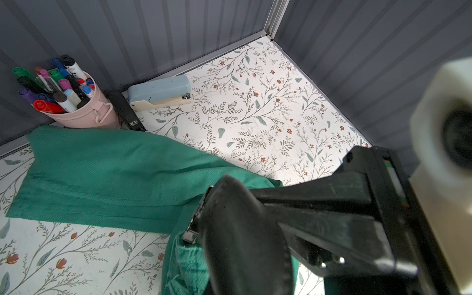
Input: If you stood opposite the camera facing the lens, which side is the black stapler @ (128, 112) on, left or right?
Output: right
Input: Scanning the photo from top to bottom, do you reach the trouser leg @ (102, 173) after the black stapler @ (128, 112)?
Output: yes
Input: Of the two upright gridlines in a rule-of-thirds overlay, which one, left or right, is more distant from the black stapler @ (128, 112)?
Output: right
